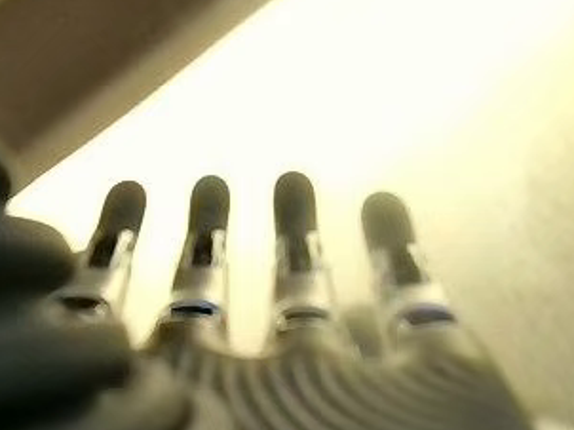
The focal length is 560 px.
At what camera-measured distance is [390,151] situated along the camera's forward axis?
32.2 cm

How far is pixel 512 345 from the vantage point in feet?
1.038

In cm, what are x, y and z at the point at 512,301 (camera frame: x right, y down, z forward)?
(11.6, 4.4, 31.7)

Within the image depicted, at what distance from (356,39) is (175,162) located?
0.406 feet

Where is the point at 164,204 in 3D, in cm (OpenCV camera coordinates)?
(-7.0, -0.6, 31.5)

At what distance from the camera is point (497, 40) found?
0.327 m

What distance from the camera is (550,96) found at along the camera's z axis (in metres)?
0.326

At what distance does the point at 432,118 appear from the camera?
32.3 cm

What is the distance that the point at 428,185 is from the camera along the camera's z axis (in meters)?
0.321

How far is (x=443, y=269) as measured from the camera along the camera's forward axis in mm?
319

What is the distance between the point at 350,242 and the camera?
1.054 feet

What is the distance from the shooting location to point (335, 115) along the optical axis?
32.2 centimetres

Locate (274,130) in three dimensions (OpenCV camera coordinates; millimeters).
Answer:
(-7, -48, 320)
